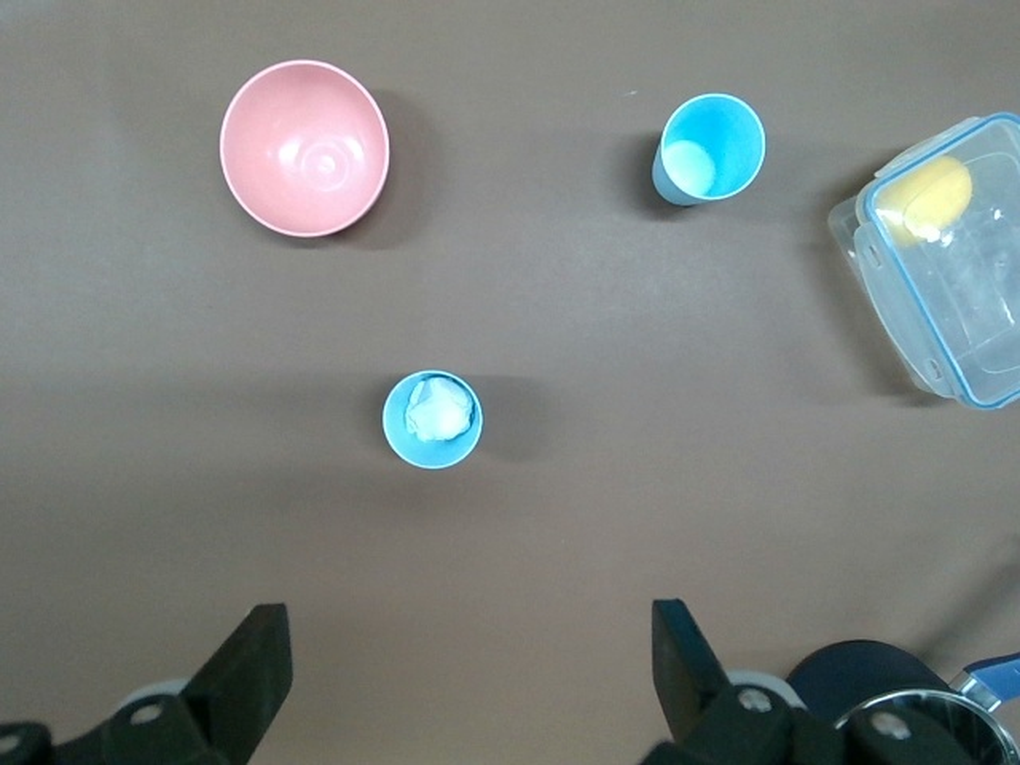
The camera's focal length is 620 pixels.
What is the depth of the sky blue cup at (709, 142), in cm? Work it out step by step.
Real size: about 8.8 cm
Edges: (709, 94), (709, 201)
Size in the image = 201 - 94 = 107 px
Distance = focal length * real size / size in the image = 620 * 8.8 / 107 = 51.0 cm
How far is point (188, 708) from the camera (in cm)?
11.0
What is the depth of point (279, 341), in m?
0.548
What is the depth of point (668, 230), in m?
0.532
